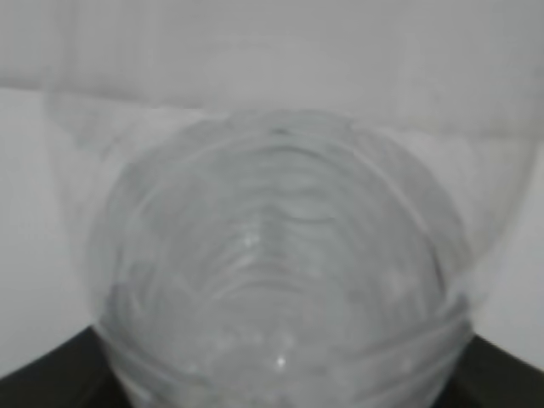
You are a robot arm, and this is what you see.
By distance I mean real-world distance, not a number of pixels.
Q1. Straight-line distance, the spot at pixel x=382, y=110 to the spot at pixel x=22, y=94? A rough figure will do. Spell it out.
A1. Thirty-nine centimetres.

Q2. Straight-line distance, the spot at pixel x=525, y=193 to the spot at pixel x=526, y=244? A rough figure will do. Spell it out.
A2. Seven centimetres.

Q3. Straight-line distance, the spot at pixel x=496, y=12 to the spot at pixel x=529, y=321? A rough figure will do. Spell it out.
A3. Twenty-five centimetres.

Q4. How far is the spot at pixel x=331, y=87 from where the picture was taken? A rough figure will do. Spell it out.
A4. Forty-one centimetres.

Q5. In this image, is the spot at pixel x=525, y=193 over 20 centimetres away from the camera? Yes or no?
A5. Yes.

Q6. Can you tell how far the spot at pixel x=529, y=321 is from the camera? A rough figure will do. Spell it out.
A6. Twenty-five centimetres.

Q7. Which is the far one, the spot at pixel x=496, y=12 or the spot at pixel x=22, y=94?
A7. The spot at pixel x=22, y=94.

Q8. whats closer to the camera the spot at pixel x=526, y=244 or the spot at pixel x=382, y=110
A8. The spot at pixel x=526, y=244.

